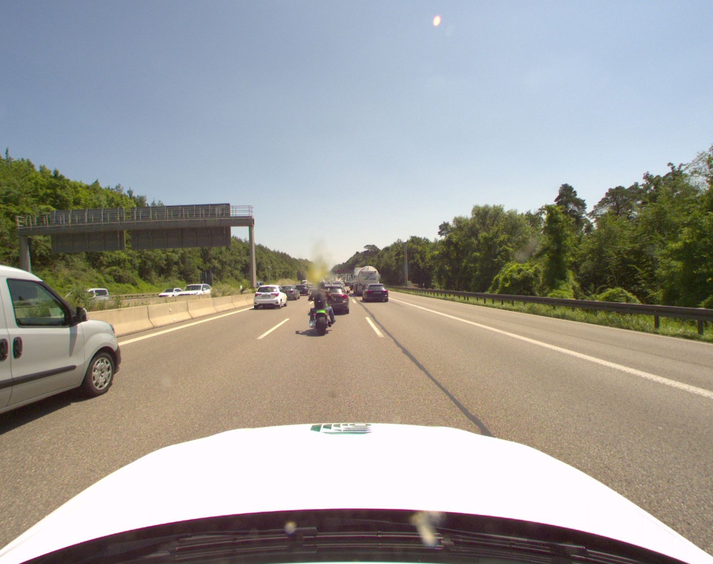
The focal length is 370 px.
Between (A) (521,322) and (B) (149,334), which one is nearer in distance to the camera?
(B) (149,334)

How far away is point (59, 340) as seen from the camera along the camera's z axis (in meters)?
4.30

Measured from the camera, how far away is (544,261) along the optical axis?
41.0 m

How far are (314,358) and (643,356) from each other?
6.43 metres

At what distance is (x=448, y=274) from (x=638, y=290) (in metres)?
33.3

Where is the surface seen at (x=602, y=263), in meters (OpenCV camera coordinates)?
(26.51, -1.98, 42.16)

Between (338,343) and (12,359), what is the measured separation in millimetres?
6488

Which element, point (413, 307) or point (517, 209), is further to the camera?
point (517, 209)

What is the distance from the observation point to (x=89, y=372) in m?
4.85

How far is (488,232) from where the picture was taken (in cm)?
5387

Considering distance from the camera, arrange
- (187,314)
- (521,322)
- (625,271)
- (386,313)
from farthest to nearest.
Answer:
(625,271)
(386,313)
(187,314)
(521,322)

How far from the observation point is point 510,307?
20708 mm

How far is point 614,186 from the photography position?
66920 mm

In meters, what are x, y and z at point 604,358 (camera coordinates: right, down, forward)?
(4.71, 1.45, 7.45)

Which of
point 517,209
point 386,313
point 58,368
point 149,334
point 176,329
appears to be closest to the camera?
point 58,368

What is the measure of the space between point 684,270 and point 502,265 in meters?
23.2

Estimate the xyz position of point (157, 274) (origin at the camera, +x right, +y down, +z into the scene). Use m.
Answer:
(-40.29, -1.43, 73.00)

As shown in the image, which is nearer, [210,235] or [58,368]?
[58,368]

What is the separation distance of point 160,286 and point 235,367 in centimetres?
6868

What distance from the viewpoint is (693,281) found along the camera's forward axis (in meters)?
23.5

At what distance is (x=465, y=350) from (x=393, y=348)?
1.57 meters

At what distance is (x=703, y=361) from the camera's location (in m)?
7.24

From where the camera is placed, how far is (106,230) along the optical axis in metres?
32.7
